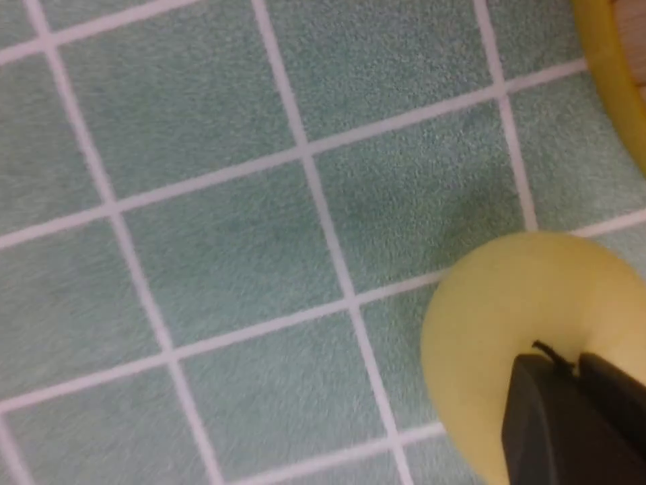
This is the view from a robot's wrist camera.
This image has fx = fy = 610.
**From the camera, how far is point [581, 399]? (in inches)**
Roughly 3.9 inches

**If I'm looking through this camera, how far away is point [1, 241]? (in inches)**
Roughly 5.9 inches

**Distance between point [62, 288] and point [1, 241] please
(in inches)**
Roughly 0.7 inches

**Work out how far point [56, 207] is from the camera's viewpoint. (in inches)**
Roughly 5.9 inches

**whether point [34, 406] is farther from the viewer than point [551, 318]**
Yep

